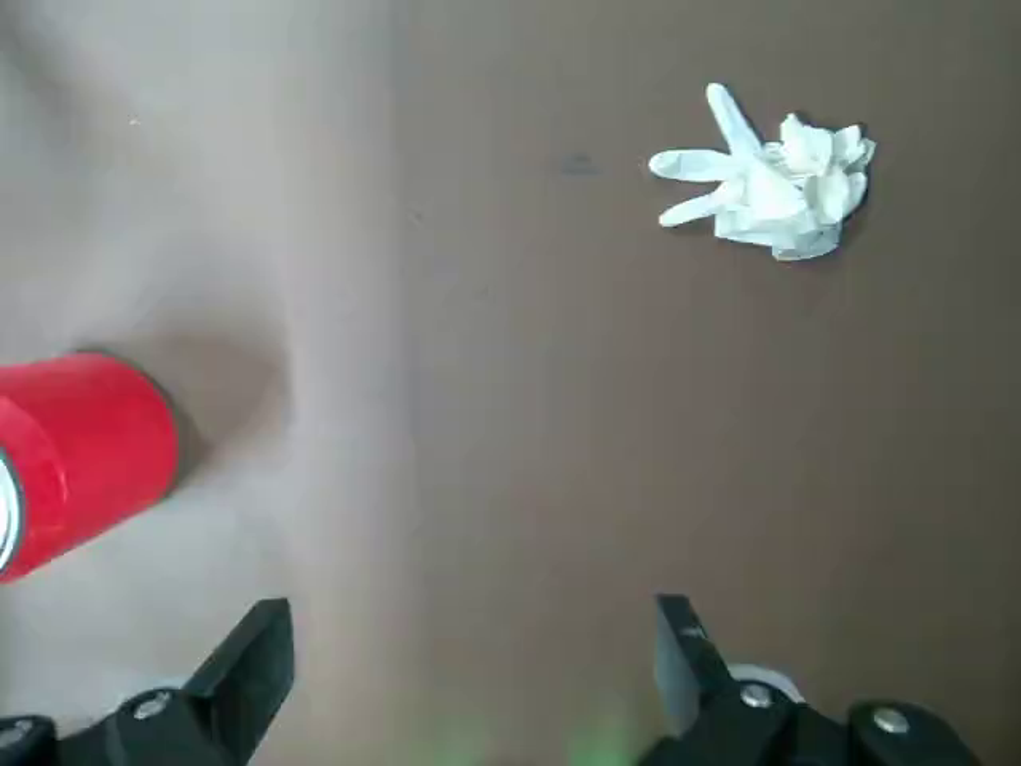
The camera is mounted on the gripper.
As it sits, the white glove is 3.8 cm tall.
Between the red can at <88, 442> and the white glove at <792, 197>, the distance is 66.7 cm.
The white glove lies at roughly 57.2 cm from the camera.
